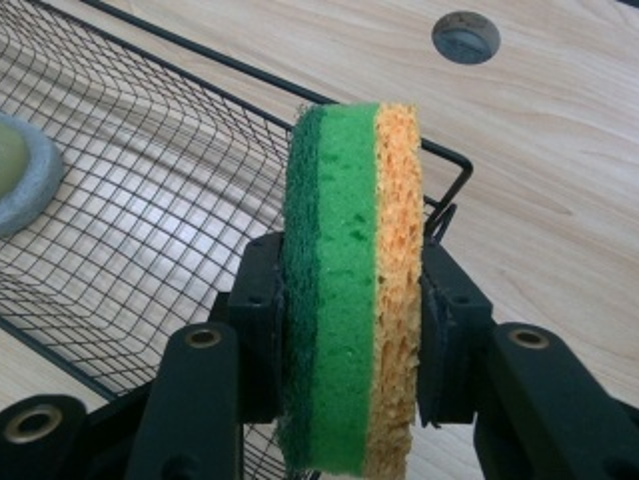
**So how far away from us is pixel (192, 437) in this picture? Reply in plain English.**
Along the camera's viewing axis, pixel (192, 437) is 52 millimetres out.

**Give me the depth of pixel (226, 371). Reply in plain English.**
Pixel (226, 371) sits 64 millimetres from the camera.

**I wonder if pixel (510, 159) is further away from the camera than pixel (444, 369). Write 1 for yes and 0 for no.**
1

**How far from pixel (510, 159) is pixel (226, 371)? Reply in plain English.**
Pixel (226, 371) and pixel (510, 159) sit about 278 millimetres from each other.

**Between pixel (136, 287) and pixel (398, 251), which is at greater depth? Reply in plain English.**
Measured from the camera, the farther of pixel (136, 287) and pixel (398, 251) is pixel (136, 287).

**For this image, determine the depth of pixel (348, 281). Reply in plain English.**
In camera coordinates, pixel (348, 281) has a depth of 82 millimetres.

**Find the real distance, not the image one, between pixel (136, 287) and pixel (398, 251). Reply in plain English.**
From pixel (136, 287) to pixel (398, 251) it is 223 millimetres.

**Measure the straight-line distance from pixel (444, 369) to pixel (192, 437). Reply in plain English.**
From pixel (444, 369) to pixel (192, 437) it is 46 millimetres.

